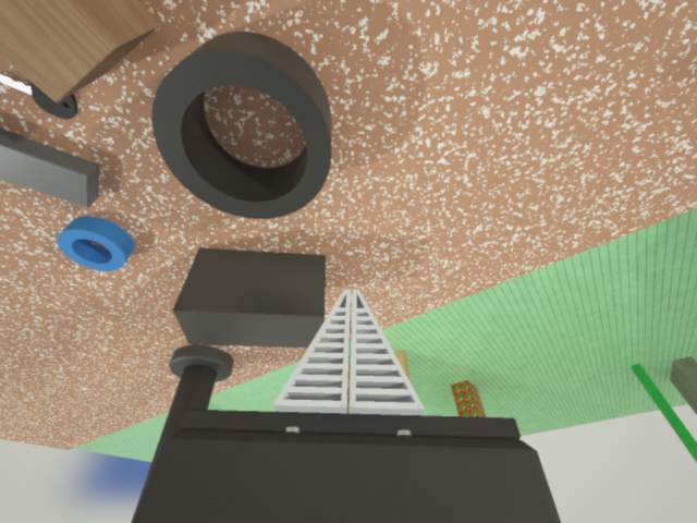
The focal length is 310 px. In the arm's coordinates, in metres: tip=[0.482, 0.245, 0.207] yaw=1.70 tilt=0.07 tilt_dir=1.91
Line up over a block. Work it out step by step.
Block: pixel (253, 299)
Going straight down, the gripper lands at: (343, 147)
Gap right in the picture: about -0.085 m
Gap up in the picture: about -0.109 m
Picture right, in the arm's axes = (cos(yaw), sin(yaw)) = (cos(1.70), sin(1.70)) = (-0.129, 0.992)
Picture up, in the arm's axes = (-sin(yaw), cos(yaw)) = (-0.992, -0.129)
Move = gap right * picture right + gap up * picture up = -0.085 * (-0.129, 0.992) + (-0.109) * (-0.992, -0.129) = (0.119, -0.070) m
New position = tip + move = (0.482, 0.245) + (0.119, -0.070) = (0.601, 0.175) m
Length of the move = sqrt(0.119^2 + (-0.070)^2) = 0.138 m
Lined up already (within 0.02 m)? 0.138 >= 0.02, so no
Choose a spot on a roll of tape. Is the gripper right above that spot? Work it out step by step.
Roll of tape: pixel (209, 158)
Going straight down, the gripper lands at: (343, 147)
Gap right in the picture: about -0.096 m
Gap up in the picture: about 0.006 m (as if seen from straight overhead; perspective puts the point's pixel below the landing spot)
Picture right, in the arm's axes = (cos(yaw), sin(yaw)) = (cos(1.70), sin(1.70)) = (-0.129, 0.992)
Picture up, in the arm's axes = (-sin(yaw), cos(yaw)) = (-0.992, -0.129)
Move = gap right * picture right + gap up * picture up = -0.096 * (-0.129, 0.992) + 0.006 * (-0.992, -0.129) = (0.006, -0.096) m
New position = tip + move = (0.482, 0.245) + (0.006, -0.096) = (0.488, 0.149) m
Length of the move = sqrt(0.006^2 + (-0.096)^2) = 0.096 m
Lined up (within 0.02 m)? 0.096 >= 0.02, so no
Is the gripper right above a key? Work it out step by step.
Key: pixel (44, 100)
Going straight down, the gripper lands at: (343, 147)
Gap right in the picture: about -0.202 m
Gap up in the picture: about 0.040 m
Picture right, in the arm's axes = (cos(yaw), sin(yaw)) = (cos(1.70), sin(1.70)) = (-0.129, 0.992)
Picture up, in the arm's axes = (-sin(yaw), cos(yaw)) = (-0.992, -0.129)
Move = gap right * picture right + gap up * picture up = -0.202 * (-0.129, 0.992) + 0.040 * (-0.992, -0.129) = (-0.014, -0.206) m
New position = tip + move = (0.482, 0.245) + (-0.014, -0.206) = (0.468, 0.039) m
Length of the move = sqrt((-0.014)^2 + (-0.206)^2) = 0.206 m
Lined up (within 0.02 m)? 0.206 >= 0.02, so no
